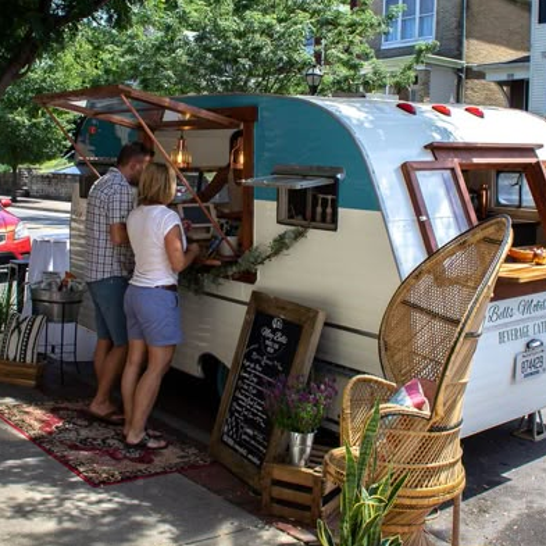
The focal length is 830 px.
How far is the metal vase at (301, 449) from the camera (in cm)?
460.2
